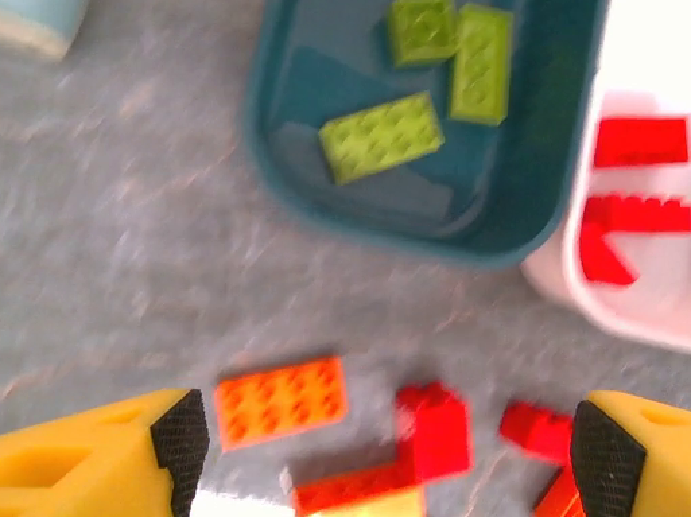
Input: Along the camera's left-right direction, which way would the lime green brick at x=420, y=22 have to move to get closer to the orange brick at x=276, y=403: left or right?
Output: Left
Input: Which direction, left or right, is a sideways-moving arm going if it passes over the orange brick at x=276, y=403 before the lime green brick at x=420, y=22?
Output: Right
